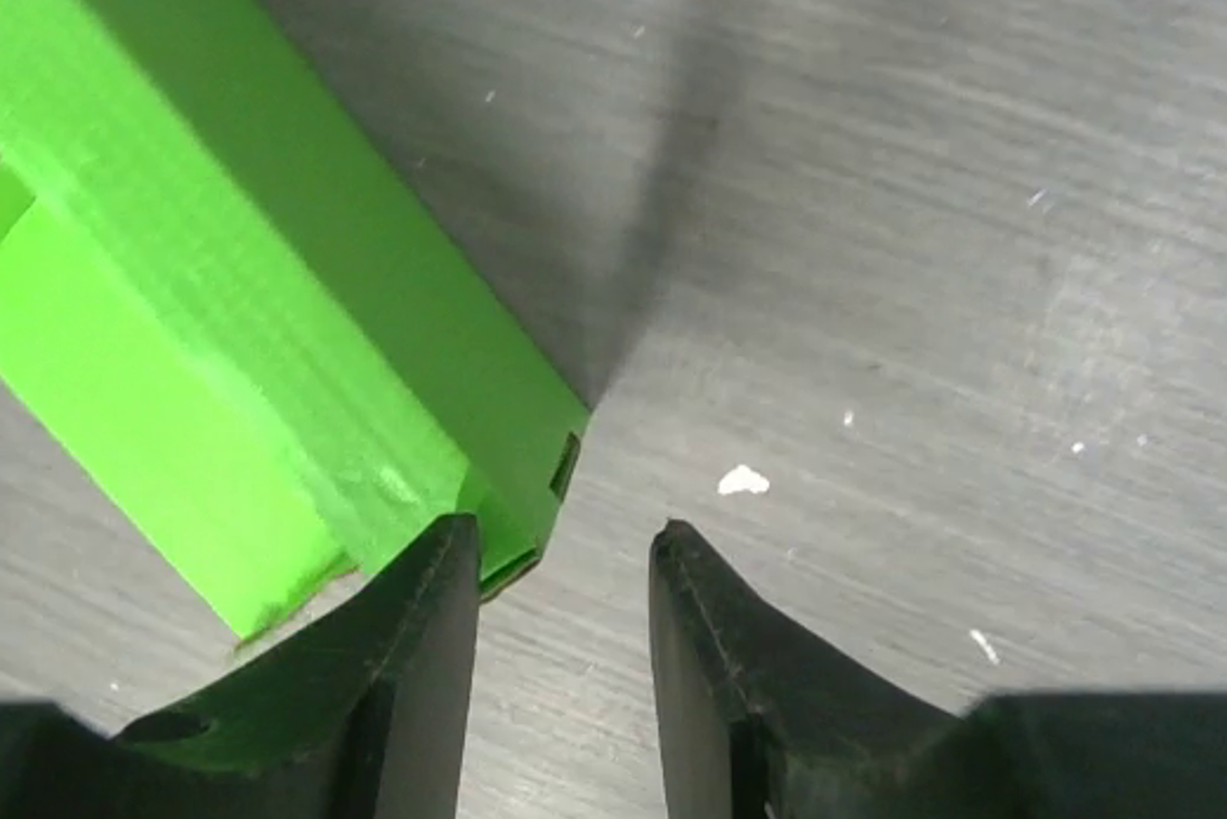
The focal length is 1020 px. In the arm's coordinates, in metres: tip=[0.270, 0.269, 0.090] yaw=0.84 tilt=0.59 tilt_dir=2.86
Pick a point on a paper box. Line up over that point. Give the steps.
Paper box: pixel (204, 284)
Spot straight below the gripper: (663, 379)
Gap right in the picture ≈ -0.053 m
Gap up in the picture ≈ 0.035 m
Picture right, in the arm's axes = (cos(yaw), sin(yaw)) = (cos(0.84), sin(0.84)) = (0.667, 0.745)
Picture up, in the arm's axes = (-sin(yaw), cos(yaw)) = (-0.745, 0.667)
Move = gap right × picture right + gap up × picture up = -0.053 × (0.667, 0.745) + 0.035 × (-0.745, 0.667) = (-0.061, -0.016) m
New position = tip + move = (0.270, 0.269) + (-0.061, -0.016) = (0.209, 0.253) m
Length of the move = √((-0.061)² + (-0.016)²) = 0.063 m
Lined up to begin with (within 0.02 m)? 0.063 ≥ 0.02, so no
